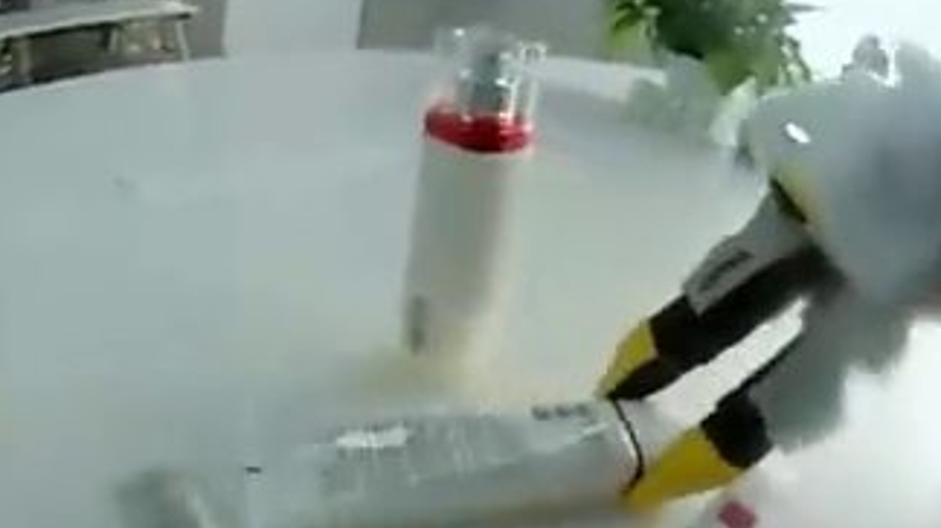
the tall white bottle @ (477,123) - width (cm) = 4.5
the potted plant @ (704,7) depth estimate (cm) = 80.1
